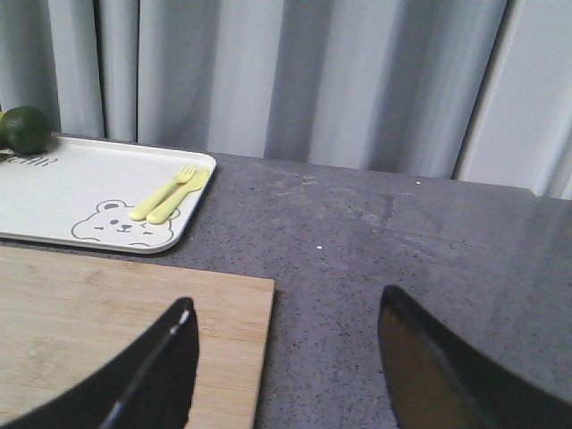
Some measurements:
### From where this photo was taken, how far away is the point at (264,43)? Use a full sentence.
Relative to the camera, the point at (264,43) sits at a depth of 68.3 cm.

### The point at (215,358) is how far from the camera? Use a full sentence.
Along the camera's viewing axis, the point at (215,358) is 35.4 cm out.

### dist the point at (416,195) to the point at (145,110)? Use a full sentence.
A straight line from the point at (416,195) to the point at (145,110) would be 46.4 cm long.

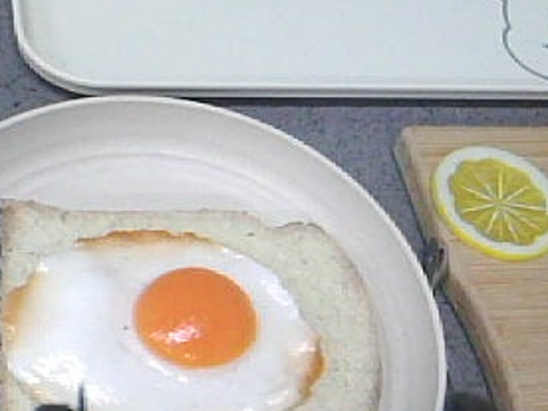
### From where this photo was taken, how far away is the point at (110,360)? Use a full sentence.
Relative to the camera, the point at (110,360) sits at a depth of 31.3 cm.

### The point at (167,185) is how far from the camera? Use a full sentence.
Along the camera's viewing axis, the point at (167,185) is 39.0 cm out.

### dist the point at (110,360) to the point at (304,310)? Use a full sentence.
A straight line from the point at (110,360) to the point at (304,310) would be 7.4 cm long.

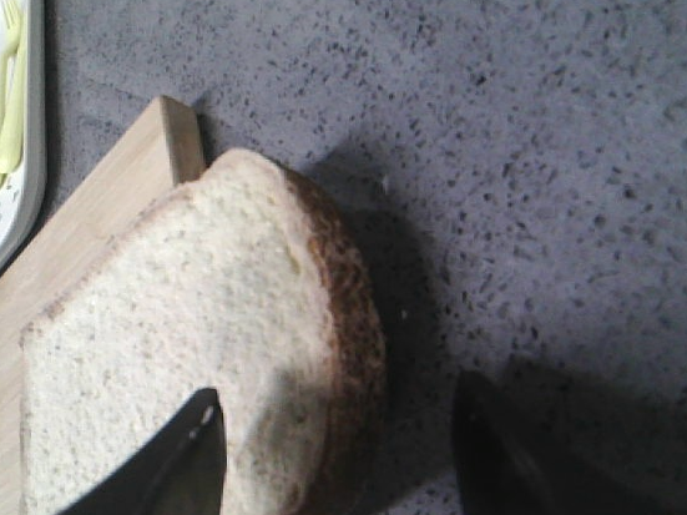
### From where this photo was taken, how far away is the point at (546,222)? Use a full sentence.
Relative to the camera, the point at (546,222) sits at a depth of 13.4 cm.

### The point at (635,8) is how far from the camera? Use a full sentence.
Along the camera's viewing axis, the point at (635,8) is 13.3 cm out.

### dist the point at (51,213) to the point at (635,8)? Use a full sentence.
A straight line from the point at (51,213) to the point at (635,8) would be 29.1 cm long.

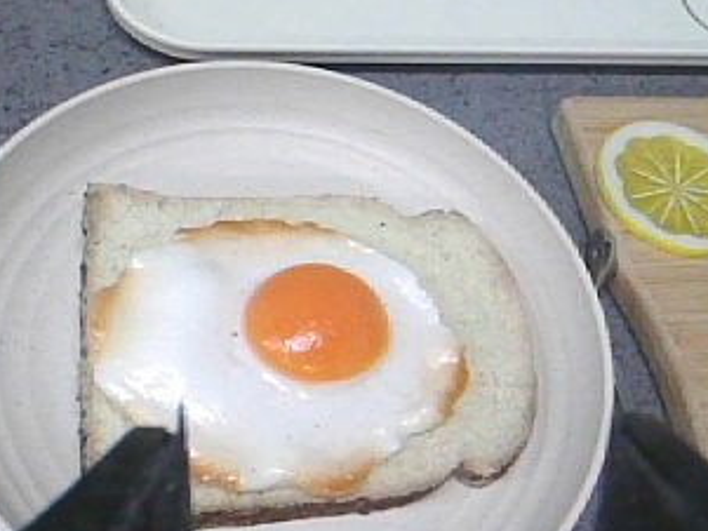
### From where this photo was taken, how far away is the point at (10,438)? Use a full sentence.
Relative to the camera, the point at (10,438) sits at a depth of 31.3 cm.

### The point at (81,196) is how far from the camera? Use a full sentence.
Along the camera's viewing axis, the point at (81,196) is 36.4 cm out.

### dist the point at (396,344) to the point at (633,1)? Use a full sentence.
A straight line from the point at (396,344) to the point at (633,1) would be 23.3 cm long.

